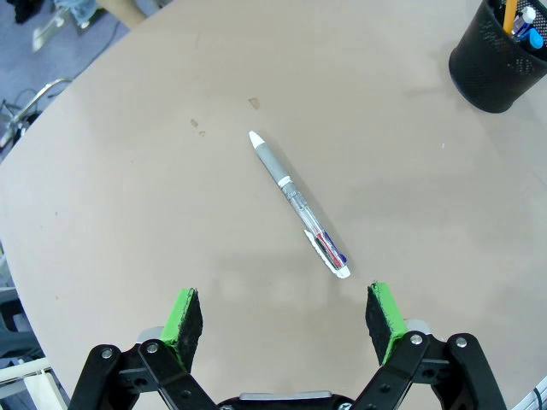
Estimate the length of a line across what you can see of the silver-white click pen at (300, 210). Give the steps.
True span ≈ 13.8 cm
Edge pixels: (249, 135), (346, 276)
Span in pixels = √((346 − 249)² + (276 − 135)²) = 171 px
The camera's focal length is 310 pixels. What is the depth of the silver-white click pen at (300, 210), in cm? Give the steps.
Depth = focal length × true span / span in pixels = 310 × 13.8 / 171 = 25.0 cm
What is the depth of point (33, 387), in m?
0.616
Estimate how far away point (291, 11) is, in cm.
26.9
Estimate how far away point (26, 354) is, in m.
0.757
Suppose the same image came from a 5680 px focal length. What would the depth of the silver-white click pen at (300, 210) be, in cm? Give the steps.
Depth = focal length × true span / span in pixels = 5680 × 13.8 / 171 = 458.4 cm
